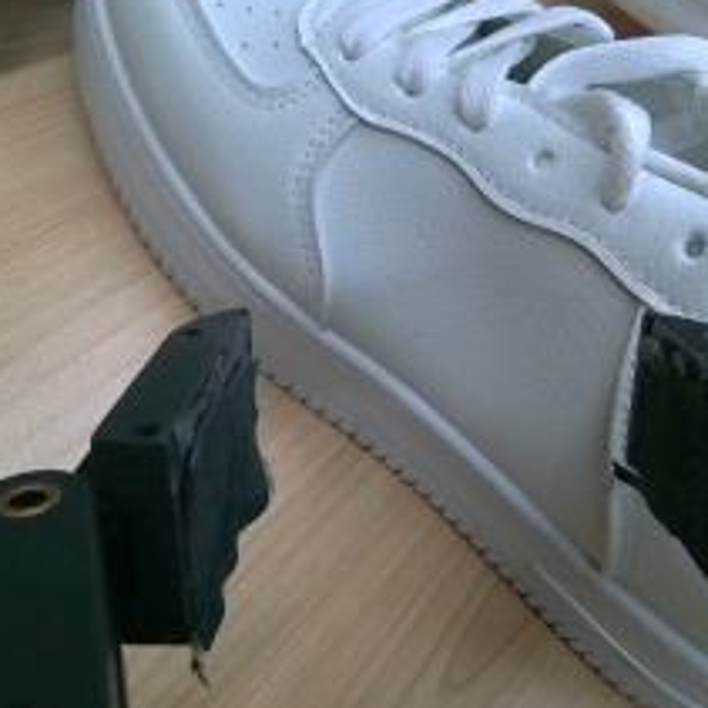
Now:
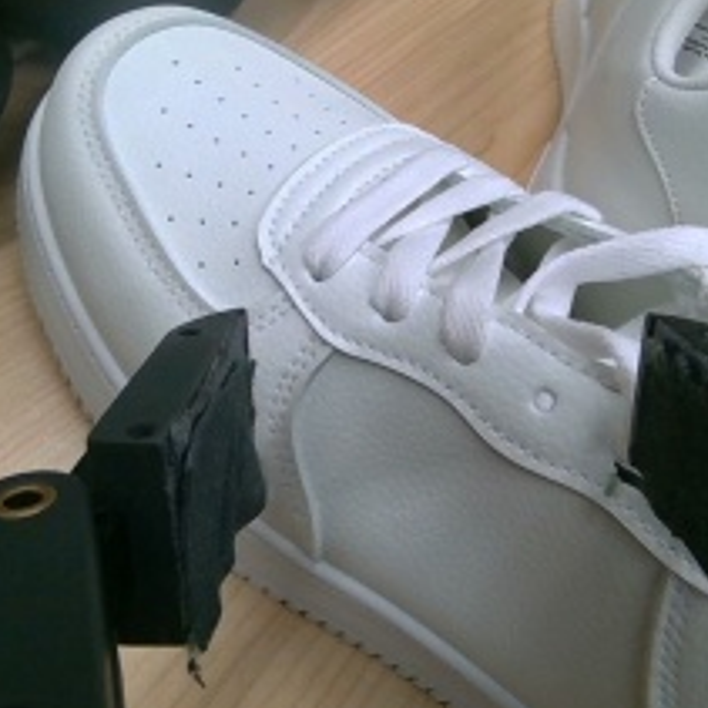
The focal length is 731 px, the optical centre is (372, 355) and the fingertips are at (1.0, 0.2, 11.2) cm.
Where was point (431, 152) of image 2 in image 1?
out of view
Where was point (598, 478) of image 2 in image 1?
[585, 224]
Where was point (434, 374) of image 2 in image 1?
[447, 140]
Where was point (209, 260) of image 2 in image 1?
[252, 41]
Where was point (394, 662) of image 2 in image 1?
[388, 453]
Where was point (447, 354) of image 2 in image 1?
[460, 122]
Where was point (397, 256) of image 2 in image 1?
[423, 43]
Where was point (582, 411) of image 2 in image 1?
[576, 167]
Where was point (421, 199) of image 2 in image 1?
[448, 5]
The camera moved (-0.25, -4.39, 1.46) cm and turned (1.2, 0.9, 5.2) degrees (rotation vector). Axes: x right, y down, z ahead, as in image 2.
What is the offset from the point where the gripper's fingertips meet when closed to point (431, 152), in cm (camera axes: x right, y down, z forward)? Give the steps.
Match in image 1: out of view, so can't triangulate
Depth: about 15.7 cm
Right of the camera = (x - centre x) * depth / focal length = (431 - 372) * 15.7 / 731 = 1.3 cm
Down from the camera = (y - centre y) * depth / focal length = (152 - 355) * 15.7 / 731 = -4.4 cm
Offset = (right, down, depth) - fingertips = (1.3, -4.4, 15.7) - (1.0, 0.2, 11.2) = (0.3, -4.6, 4.5) cm
Between the fingers? no
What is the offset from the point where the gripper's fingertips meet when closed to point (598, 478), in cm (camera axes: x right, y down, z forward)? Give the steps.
Match in image 1: (585, 224)
Lens distortion: small
Without the rotation = (585, 224) rotated by (-1.2, -0.9, -5.2) degrees = (560, 222)
Disparity in y = 222 - 478 = -256 px
Pixels from centre = 222 - 355 = -133 px
Depth = (focal length * move down - pixels from centre * move ahead) / disparity = (731 * (-4.39) - (-133) * 1.46) / (-256) = (-3209.09 - (-194.18)) / (-256) = -3014.91 / (-256) = 11.8 cm
Right of the camera = (x - centre x) * depth / focal length = (598 - 372) * 11.8 / 731 = 3.6 cm
Down from the camera = (y - centre y) * depth / focal length = (478 - 355) * 11.8 / 731 = 2.0 cm
Offset = (right, down, depth) - fingertips = (3.6, 2.0, 11.8) - (1.0, 0.2, 11.2) = (2.6, 1.8, 0.6) cm
Between the fingers? no
